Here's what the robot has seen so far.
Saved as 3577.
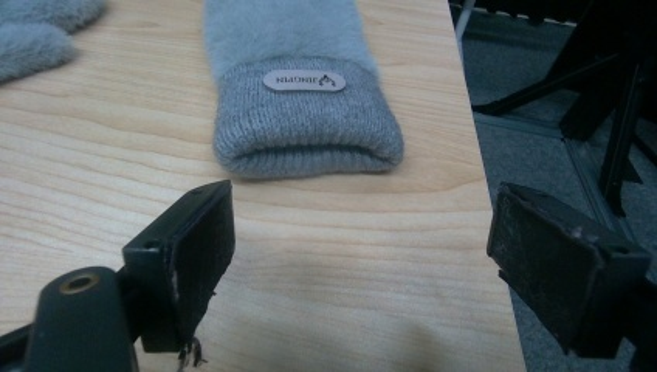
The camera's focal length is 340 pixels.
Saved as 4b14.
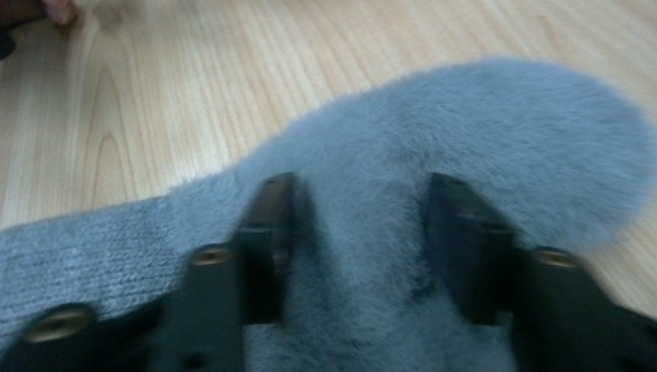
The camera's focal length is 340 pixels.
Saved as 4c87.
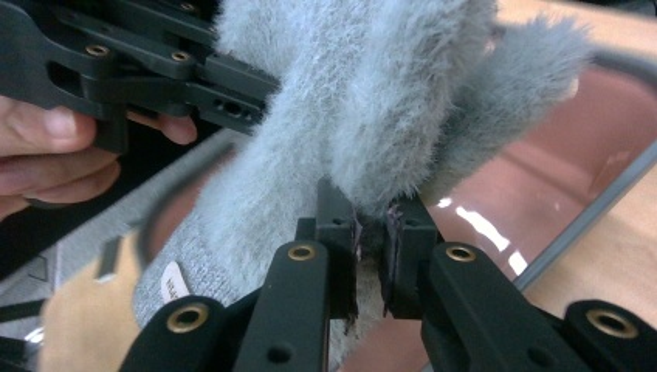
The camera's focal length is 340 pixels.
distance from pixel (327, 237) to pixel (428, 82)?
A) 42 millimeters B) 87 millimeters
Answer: A
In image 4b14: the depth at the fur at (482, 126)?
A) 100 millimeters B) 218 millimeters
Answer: A
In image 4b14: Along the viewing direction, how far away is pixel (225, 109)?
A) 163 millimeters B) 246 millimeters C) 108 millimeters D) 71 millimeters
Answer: A
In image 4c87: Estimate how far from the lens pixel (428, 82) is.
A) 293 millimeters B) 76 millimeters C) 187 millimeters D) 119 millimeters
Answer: B
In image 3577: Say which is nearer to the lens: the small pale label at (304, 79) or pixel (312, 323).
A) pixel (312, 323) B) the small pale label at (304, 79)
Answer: A
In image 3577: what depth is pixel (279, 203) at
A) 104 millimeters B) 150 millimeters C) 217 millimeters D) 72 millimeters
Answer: B
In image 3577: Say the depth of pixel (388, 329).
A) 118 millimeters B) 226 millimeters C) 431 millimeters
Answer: A
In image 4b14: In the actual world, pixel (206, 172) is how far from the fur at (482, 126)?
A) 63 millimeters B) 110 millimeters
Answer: B
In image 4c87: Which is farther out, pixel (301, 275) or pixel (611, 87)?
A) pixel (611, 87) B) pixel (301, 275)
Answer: A
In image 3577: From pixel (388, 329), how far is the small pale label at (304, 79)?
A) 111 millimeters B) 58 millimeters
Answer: A
